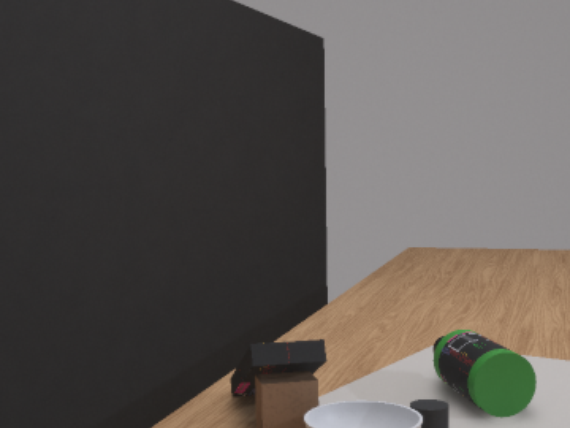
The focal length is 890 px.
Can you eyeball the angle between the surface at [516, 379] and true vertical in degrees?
0
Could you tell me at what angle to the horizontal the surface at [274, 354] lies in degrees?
64
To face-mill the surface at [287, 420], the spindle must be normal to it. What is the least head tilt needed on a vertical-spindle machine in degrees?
90
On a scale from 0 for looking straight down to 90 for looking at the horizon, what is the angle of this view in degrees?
86
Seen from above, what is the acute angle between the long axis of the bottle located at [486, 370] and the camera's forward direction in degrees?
11
